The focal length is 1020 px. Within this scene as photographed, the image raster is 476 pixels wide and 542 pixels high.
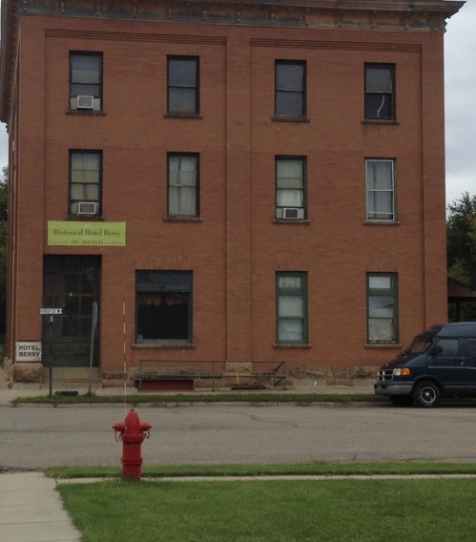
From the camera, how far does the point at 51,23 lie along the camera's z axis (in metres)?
30.1

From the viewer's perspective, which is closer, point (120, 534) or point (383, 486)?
point (120, 534)

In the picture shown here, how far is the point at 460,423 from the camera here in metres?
19.6

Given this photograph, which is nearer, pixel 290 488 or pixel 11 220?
pixel 290 488

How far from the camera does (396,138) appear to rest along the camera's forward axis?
1254 inches

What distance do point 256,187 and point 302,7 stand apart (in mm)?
5758

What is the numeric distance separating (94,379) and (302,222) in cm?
787

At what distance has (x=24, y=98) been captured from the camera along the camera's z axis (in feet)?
97.8

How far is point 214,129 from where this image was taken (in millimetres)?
30870

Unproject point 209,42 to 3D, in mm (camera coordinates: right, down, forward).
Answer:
(-875, -6996, 31013)

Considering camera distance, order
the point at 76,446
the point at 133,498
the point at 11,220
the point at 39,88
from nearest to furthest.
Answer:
the point at 133,498, the point at 76,446, the point at 39,88, the point at 11,220

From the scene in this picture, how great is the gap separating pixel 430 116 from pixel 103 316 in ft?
39.1

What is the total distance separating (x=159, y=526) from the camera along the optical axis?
852 cm

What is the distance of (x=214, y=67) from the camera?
102ft

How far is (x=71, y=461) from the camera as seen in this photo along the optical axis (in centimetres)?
1401

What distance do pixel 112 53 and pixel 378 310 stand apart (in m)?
11.3

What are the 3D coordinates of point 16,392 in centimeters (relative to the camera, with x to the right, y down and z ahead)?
(-617, 339, 2838)

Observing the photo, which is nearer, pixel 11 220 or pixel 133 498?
pixel 133 498

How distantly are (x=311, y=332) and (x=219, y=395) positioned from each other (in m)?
5.56

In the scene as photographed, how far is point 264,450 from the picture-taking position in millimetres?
15145

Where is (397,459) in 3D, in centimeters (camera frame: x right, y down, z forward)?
(221, 261, 1427)

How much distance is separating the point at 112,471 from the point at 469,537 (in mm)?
5421

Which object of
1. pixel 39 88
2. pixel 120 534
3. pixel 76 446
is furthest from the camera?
pixel 39 88
